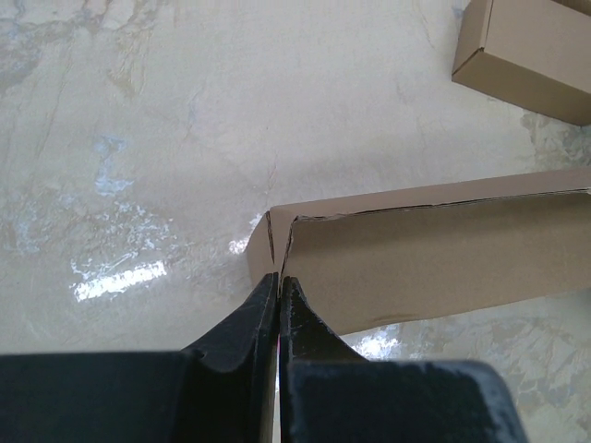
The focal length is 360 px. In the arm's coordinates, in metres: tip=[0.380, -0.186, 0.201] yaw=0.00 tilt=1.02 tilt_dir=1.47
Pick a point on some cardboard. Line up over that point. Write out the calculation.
Cardboard: pixel (524, 50)
Spot straight below the gripper: (255, 284)
Gap right in the picture ≈ 0.266 m
Gap up in the picture ≈ 0.239 m
Picture right, in the arm's axes = (cos(yaw), sin(yaw)) = (cos(0.00), sin(0.00)) = (1.000, 0.000)
Picture up, in the arm's axes = (-sin(yaw), cos(yaw)) = (0.000, 1.000)
Move = gap right × picture right + gap up × picture up = 0.266 × (1.000, 0.000) + 0.239 × (0.000, 1.000) = (0.266, 0.239) m
New position = tip + move = (0.380, -0.186) + (0.266, 0.239) = (0.646, 0.053) m
Length of the move = √(0.266² + 0.239²) = 0.358 m
Lined up to begin with (within 0.02 m)? 0.358 ≥ 0.02, so no
